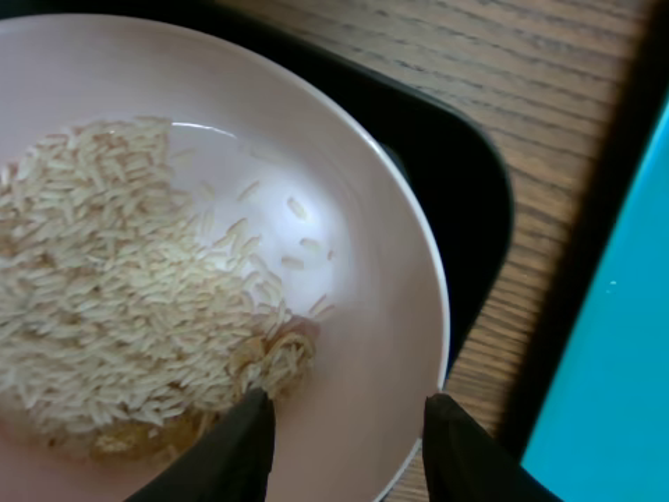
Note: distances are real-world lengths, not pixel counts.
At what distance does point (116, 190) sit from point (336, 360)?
72mm

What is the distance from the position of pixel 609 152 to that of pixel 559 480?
0.124m

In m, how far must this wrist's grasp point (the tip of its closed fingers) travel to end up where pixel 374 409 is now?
0.021

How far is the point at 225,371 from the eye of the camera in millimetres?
126

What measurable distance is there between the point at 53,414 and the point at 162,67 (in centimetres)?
9.6

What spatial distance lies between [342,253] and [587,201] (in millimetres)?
82

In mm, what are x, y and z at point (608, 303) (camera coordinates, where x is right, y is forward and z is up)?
(93, 150, -18)

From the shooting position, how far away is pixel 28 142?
111 mm

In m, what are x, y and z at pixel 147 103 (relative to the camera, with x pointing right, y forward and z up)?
(-0.045, 0.109, 0.035)

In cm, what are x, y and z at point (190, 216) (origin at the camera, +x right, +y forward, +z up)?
(-3.8, 12.0, 0.9)

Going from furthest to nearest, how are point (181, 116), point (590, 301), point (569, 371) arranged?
1. point (569, 371)
2. point (590, 301)
3. point (181, 116)

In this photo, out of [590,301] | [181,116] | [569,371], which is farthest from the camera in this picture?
[569,371]

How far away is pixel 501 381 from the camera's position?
155 mm

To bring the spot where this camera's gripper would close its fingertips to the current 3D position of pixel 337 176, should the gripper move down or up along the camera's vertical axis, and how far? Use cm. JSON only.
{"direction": "up", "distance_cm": 5.2}

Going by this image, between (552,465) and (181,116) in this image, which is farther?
(552,465)

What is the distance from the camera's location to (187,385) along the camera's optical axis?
0.126m

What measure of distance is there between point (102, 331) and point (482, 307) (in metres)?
0.113

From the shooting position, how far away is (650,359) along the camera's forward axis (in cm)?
15.9

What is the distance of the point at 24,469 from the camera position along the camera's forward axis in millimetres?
121

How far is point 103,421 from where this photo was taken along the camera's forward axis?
0.125m

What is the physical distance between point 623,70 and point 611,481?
0.504ft

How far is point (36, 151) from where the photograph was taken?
0.368 ft

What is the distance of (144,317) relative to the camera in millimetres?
123

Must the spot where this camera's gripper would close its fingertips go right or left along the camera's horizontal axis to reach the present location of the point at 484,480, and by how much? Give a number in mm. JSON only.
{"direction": "right", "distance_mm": 18}

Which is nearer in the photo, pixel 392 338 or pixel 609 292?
pixel 392 338

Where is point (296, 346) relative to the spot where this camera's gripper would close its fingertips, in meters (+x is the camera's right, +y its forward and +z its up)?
(-0.013, 0.031, 0.007)

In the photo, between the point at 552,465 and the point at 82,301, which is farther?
the point at 552,465
